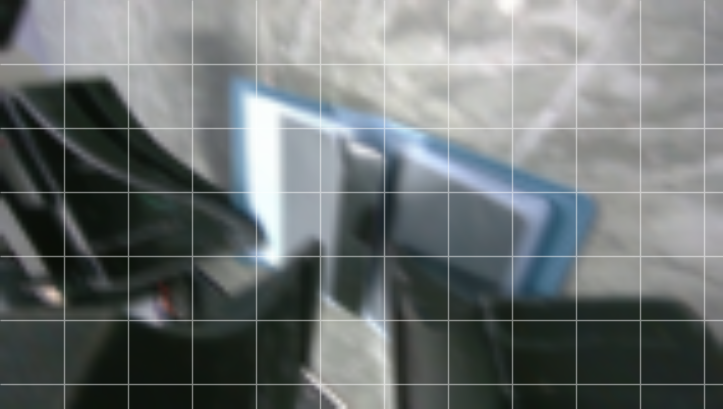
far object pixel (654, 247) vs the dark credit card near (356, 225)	The dark credit card near (356, 225).
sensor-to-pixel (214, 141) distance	24.7 centimeters.
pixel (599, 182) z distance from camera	10.2 centimeters.
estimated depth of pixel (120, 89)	34.0 centimeters.
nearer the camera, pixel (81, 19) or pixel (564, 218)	Pixel (564, 218).
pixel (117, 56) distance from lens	32.0 centimeters.
